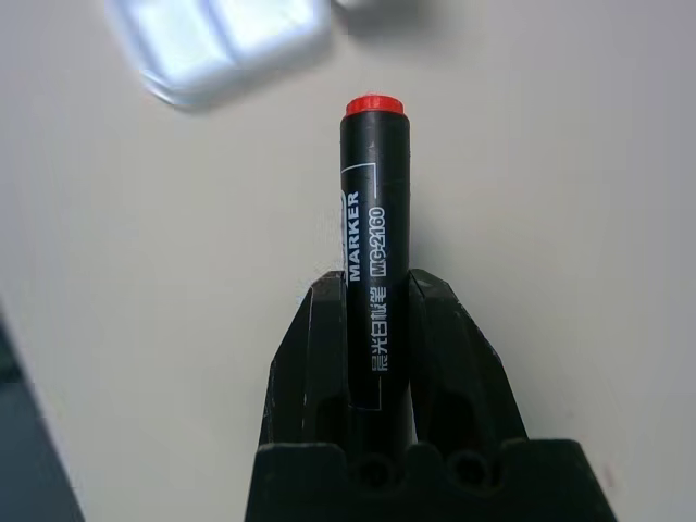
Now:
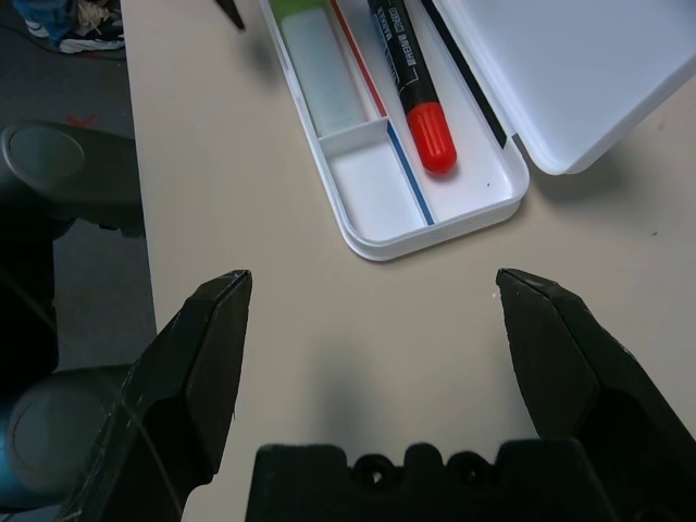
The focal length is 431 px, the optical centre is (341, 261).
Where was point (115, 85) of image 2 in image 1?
out of view
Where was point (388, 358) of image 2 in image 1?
[210, 194]
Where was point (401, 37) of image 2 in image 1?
out of view
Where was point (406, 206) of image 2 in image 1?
[209, 47]
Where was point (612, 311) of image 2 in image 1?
hidden
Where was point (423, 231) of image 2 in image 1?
[225, 68]
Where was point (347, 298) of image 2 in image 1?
[163, 145]
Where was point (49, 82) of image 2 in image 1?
out of view
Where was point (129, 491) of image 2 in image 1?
on the gripper
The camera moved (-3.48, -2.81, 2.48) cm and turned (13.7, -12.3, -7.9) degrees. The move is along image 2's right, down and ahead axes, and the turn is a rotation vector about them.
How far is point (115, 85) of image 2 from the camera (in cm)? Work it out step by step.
Match in image 1: out of view, so can't triangulate
Depth by eye ≈ 121.7 cm
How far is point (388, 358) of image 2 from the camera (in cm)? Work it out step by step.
Match in image 1: (210, 194)
Lens distortion: small
Corrected for the turn = (210, 194) rotated by (-13.7, 12.3, 7.9) degrees = (310, 288)
Shift in x = 310 - 388 = -78 px
Pixels from centre = 310 - 341 = -31 px
Depth = (focal length · move right - pixels from centre · move ahead) / shift = (431 · (-3.48) - (-31) · 2.48) / (-78) = (-1499.88 - (-76.88)) / (-78) = -1423 / (-78) = 18.2 cm
